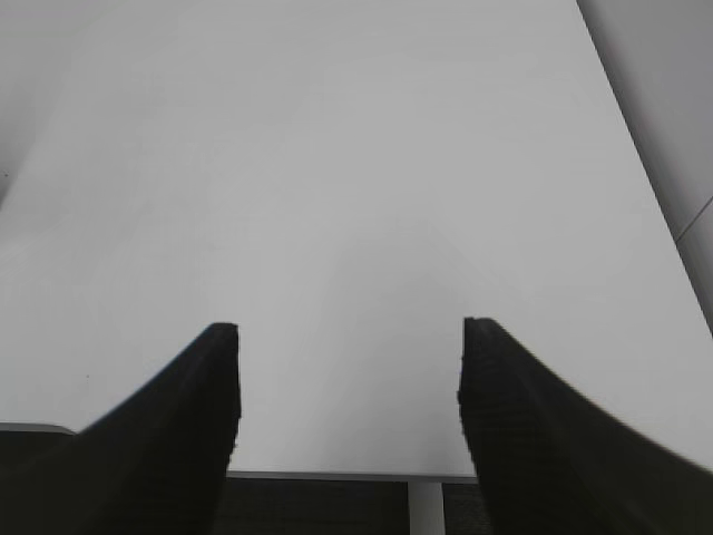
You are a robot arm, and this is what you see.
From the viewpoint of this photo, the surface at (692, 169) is 46.5 centimeters away.
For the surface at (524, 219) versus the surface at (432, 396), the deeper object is the surface at (524, 219).
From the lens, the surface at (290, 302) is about 39.0 centimeters away.
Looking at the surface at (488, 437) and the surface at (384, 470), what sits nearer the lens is the surface at (488, 437).
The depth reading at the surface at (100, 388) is 35.0 centimeters.
